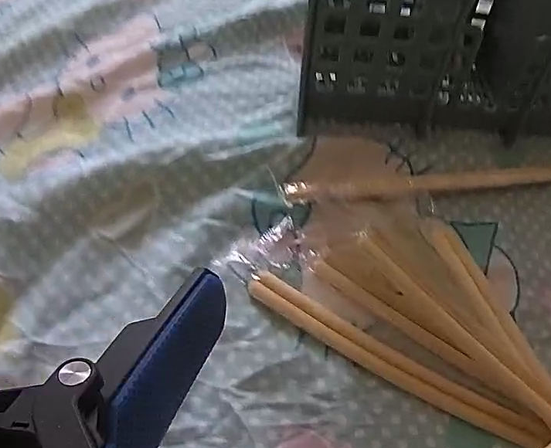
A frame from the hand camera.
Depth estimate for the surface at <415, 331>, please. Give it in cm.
~16.4 cm

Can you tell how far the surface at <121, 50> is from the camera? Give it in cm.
~23.8 cm

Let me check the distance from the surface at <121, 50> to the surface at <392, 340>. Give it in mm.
~196 mm

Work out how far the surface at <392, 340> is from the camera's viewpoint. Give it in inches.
~6.5 in

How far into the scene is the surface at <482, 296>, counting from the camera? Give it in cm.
~16.2 cm

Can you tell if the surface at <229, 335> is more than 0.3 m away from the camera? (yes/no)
no

